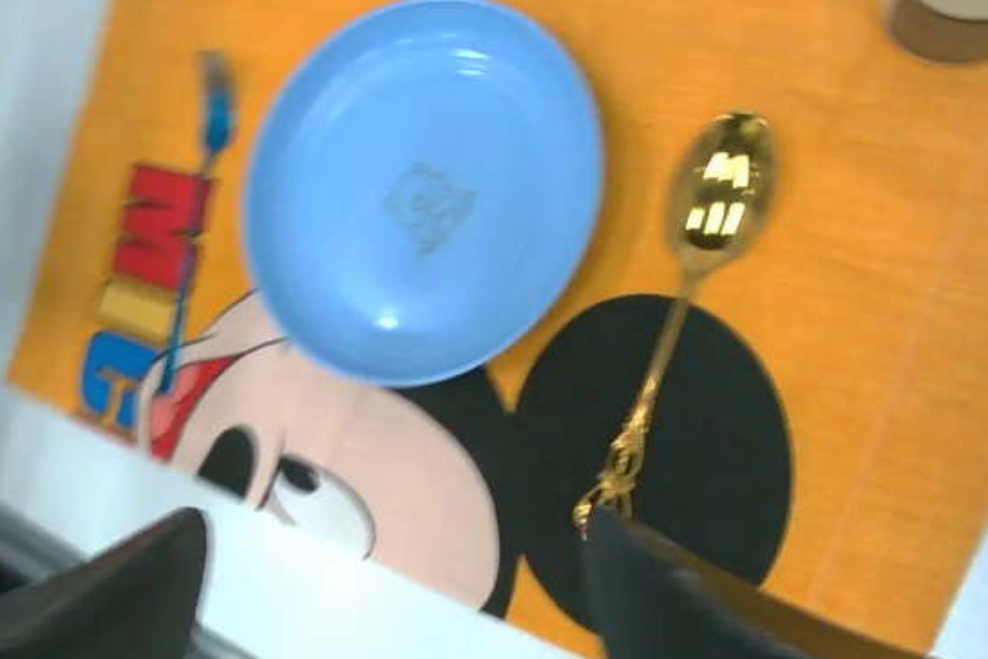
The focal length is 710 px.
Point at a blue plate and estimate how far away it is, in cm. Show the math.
Location: (422, 201)
Endpoints: (283, 330), (563, 50)
Size in the image = √((563 − 283)² + (330 − 50)²) = 396 px
Physical size ≈ 19.8 cm
Distance = focal length × physical size ÷ size in the image = 710 × 19.8 ÷ 396 = 35.5 cm
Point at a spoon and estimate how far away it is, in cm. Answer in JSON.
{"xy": [724, 183], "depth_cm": 30.3}
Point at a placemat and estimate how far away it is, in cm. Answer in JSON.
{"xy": [820, 464], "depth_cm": 30.5}
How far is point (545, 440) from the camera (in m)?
0.354
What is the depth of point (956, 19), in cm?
26.4
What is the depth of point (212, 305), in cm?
44.1
